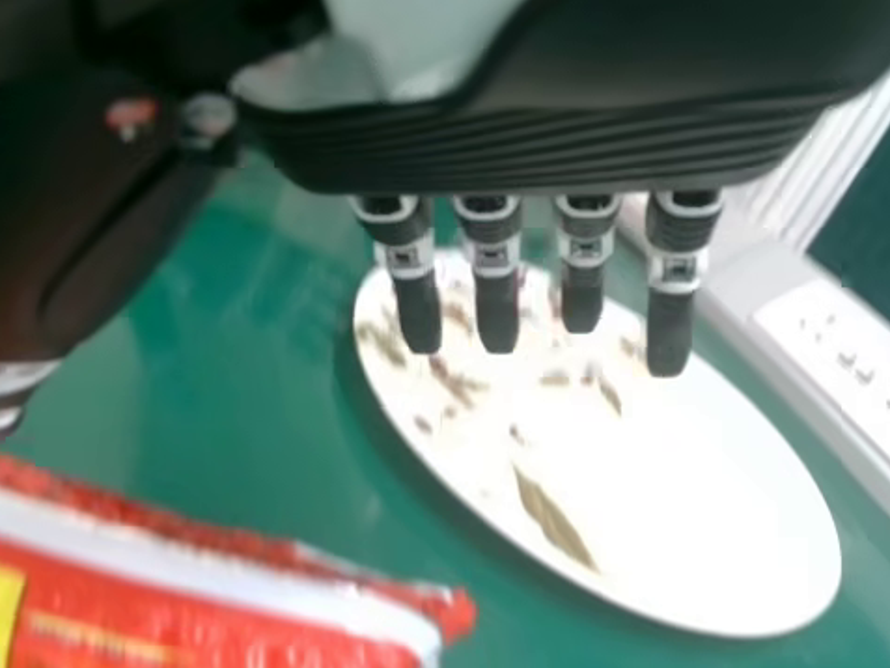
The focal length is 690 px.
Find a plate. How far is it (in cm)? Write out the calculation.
Pixel: (659, 493)
Edge pixels: (362, 288), (831, 600)
Apparent size = √((831 − 362)² + (600 − 288)²) = 563 px
Actual size ≈ 27.8 cm
Distance from the camera = focal length × actual size / apparent size = 690 × 27.8 / 563 = 34.1 cm
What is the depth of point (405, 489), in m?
0.259
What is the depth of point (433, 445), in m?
0.279
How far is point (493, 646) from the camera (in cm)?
21.9
